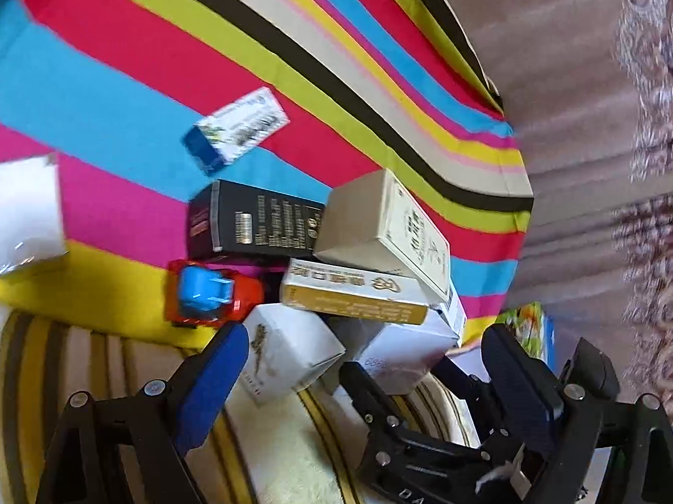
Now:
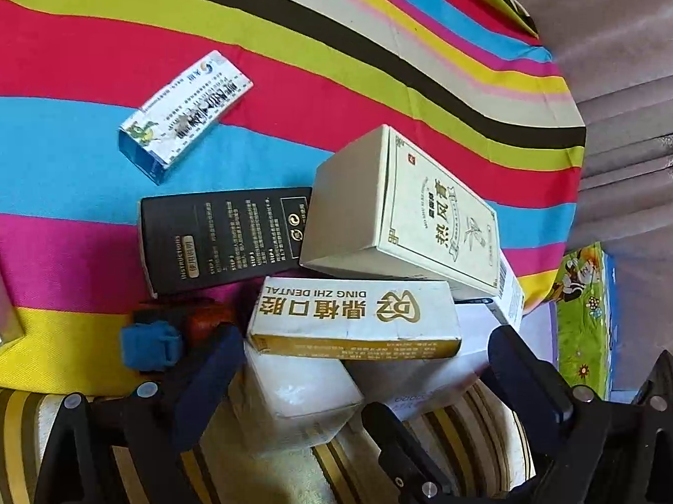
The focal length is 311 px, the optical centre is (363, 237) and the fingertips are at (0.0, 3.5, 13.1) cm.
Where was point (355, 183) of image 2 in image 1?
[364, 201]
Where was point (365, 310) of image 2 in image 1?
[364, 283]
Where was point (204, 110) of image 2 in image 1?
[256, 131]
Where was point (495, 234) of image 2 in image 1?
[447, 259]
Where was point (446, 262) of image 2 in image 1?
[416, 263]
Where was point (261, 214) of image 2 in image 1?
[292, 213]
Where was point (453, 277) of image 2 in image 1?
[419, 276]
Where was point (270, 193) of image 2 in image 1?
[299, 201]
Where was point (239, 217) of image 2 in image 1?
[279, 211]
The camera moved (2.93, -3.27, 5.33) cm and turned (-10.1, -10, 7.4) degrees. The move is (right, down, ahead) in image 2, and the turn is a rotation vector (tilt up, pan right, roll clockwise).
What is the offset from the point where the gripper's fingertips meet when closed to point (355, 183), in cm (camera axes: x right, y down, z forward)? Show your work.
Match in image 1: (364, 201)
Lens distortion: small
Corrected for the turn = (364, 201) rotated by (10.1, 10, -7.4) degrees = (411, 139)
Disparity in x = 411 - 355 = 56 px
Pixels from centre = 411 - 363 = 48 px
Depth = (focal length × move right - pixels from centre × move ahead) / disparity = (311 × 2.93 - 48 × 5.33) / 56 = (911.23 - 255.84) / 56 = 655.39 / 56 = 11.7 cm
Right of the camera = (x - centre x) × depth / focal length = (355 - 363) × 11.7 / 311 = -0.3 cm
Down from the camera = (y - centre y) × depth / focal length = (183 - 237) × 11.7 / 311 = -2.0 cm
From the fingertips = (right, down, depth) - fingertips = (-0.3, -2.0, 11.7) - (0.0, 3.5, 13.1) = (-0.3, -5.5, -1.4) cm
If I closed now, would that point be between the fingertips? no
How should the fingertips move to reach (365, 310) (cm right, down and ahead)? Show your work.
Match in image 1: (364, 283)
Lens distortion: small
Corrected for the turn = (364, 283) rotated by (10.1, 10, -7.4) degrees = (421, 224)
Disparity in y = 224 - 310 = -86 px
Pixels from centre = 224 - 237 = -13 px
Depth = (focal length × move down - pixels from centre × move ahead) / disparity = (311 × (-3.27) - (-13) × 5.33) / (-86) = (-1016.97 - (-69.29)) / (-86) = -947.68 / (-86) = 11.0 cm
Right of the camera = (x - centre x) × depth / focal length = (365 - 363) × 11.0 / 311 = 0.1 cm
Down from the camera = (y - centre y) × depth / focal length = (310 - 237) × 11.0 / 311 = 2.6 cm
From the fingertips = (right, down, depth) - fingertips = (0.1, 2.6, 11.0) - (0.0, 3.5, 13.1) = (0.1, -0.9, -2.1) cm
If I closed now, would that point be between the fingertips? maybe
